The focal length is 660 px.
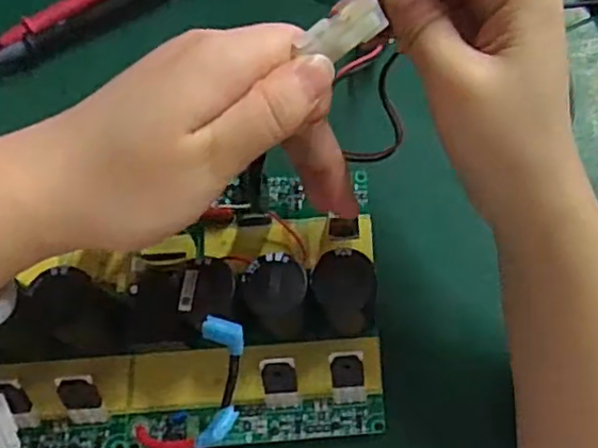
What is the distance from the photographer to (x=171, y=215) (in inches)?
8.96

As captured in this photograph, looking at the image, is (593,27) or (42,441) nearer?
(42,441)

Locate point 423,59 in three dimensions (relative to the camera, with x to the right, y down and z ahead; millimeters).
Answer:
(46, -61, 240)

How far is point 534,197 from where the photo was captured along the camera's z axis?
0.235 meters

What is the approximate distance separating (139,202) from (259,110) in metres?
0.049

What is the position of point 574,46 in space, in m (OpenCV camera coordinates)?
(0.168, -0.109, 0.384)

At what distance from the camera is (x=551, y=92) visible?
230mm

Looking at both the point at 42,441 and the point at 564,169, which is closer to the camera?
the point at 564,169

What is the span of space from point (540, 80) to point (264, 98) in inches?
3.86

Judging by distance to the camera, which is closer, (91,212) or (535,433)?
(91,212)

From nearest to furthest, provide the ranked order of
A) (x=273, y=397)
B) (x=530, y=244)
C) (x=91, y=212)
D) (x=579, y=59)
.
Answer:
(x=91, y=212) < (x=530, y=244) < (x=273, y=397) < (x=579, y=59)

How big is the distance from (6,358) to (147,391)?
68mm

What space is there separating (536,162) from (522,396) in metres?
0.114

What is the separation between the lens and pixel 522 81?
22.4 centimetres

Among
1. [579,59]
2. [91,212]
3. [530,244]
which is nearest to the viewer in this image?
[91,212]

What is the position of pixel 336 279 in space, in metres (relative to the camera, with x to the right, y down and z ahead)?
(0.017, 0.024, 0.291)

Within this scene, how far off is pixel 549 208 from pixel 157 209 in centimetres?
14.0

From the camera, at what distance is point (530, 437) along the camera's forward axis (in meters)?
0.284

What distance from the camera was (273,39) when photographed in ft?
0.775

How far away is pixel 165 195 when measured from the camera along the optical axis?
0.732 ft

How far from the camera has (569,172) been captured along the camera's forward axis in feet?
0.780

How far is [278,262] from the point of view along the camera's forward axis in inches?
11.65

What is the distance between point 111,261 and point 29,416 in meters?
0.082
